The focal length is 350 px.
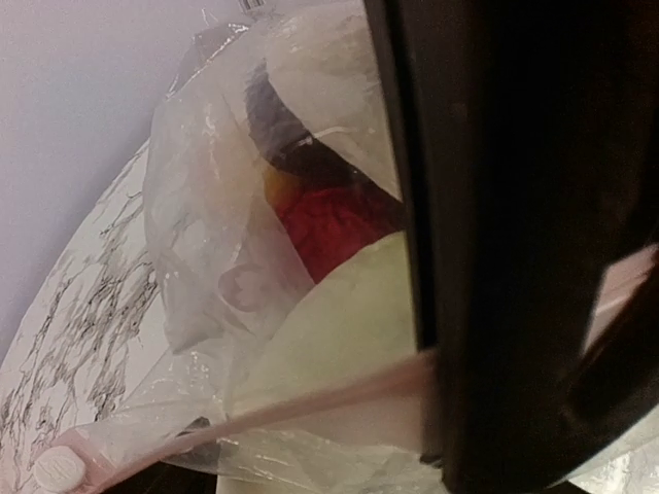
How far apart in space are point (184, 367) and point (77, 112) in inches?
14.43

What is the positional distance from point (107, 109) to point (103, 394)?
0.37m

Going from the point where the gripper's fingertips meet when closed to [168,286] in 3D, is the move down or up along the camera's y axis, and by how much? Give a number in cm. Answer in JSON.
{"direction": "up", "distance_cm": 2.8}

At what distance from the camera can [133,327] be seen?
232mm

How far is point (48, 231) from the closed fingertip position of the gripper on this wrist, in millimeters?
437

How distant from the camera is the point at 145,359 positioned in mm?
213

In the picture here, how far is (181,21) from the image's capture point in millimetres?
425

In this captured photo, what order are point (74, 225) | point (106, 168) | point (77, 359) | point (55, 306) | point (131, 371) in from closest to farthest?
point (131, 371) < point (77, 359) < point (55, 306) < point (74, 225) < point (106, 168)

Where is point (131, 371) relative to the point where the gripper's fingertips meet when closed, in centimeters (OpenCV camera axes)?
(-14.8, 3.1, 11.8)

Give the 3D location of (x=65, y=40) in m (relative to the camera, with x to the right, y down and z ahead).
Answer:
(-0.338, -0.266, 0.285)

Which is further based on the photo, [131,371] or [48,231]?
[48,231]

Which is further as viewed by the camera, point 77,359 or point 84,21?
point 84,21

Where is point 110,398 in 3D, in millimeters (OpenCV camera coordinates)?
(-165, 106, 202)

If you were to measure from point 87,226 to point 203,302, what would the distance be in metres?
0.25

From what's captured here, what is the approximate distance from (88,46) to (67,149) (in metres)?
0.14

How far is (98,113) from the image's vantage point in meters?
0.36

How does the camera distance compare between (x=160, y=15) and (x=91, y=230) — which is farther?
(x=160, y=15)

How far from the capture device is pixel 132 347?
222 millimetres

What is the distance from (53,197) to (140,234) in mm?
178

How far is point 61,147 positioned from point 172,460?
438 millimetres

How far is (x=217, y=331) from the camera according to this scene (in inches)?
8.22

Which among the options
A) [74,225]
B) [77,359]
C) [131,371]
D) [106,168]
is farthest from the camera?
[106,168]

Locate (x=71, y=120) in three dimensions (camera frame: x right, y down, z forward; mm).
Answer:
(-333, -167, 328)

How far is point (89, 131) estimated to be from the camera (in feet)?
1.16

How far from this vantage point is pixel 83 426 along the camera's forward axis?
19.4 cm

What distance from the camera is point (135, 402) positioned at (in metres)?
0.20
